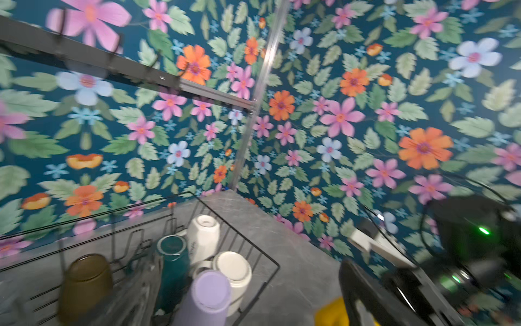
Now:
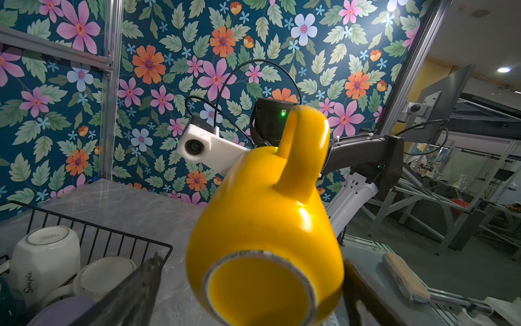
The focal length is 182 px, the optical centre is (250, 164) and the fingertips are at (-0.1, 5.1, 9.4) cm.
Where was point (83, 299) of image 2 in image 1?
[223, 277]
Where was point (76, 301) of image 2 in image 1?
[221, 276]
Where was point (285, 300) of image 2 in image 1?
out of view
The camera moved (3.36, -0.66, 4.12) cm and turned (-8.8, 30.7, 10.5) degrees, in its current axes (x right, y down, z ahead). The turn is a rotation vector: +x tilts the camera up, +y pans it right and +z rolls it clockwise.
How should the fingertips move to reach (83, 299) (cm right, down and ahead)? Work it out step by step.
Match in image 1: (223, 277)
Lens distortion: small
Corrected for the turn = (223, 277) rotated by (8.8, -30.7, -10.5) degrees = (136, 273)
Parallax in x = 136 − 83 = 53 px
Pixels from centre = 136 − 250 = -114 px
Depth = (focal length × move right − pixels from centre × move ahead) ÷ parallax = (182 × 3.36 − (-114) × 4.12) ÷ 53 = (611.52 − (-469.68)) ÷ 53 = 1081.2 ÷ 53 = 20.4 cm
Right of the camera ≈ -18.7 cm
Down from the camera ≈ 14.1 cm
Offset = (right, down, depth) − fingertips = (-18.7, 14.1, 20.4) − (-0.1, 5.1, 9.4) = (-18.6, 9.0, 11.0) cm
If I closed now, would that point be between the fingertips? no
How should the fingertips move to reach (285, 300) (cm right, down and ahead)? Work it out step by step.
Match in image 1: out of view, so can't triangulate
Depth ≈ 7.7 cm
Right of the camera ≈ 1.5 cm
Down from the camera ≈ 5.4 cm
Offset = (right, down, depth) − fingertips = (1.5, 5.4, 7.7) − (-0.1, 5.1, 9.4) = (1.6, 0.3, -1.7) cm
If I closed now, would that point be between the fingertips? yes
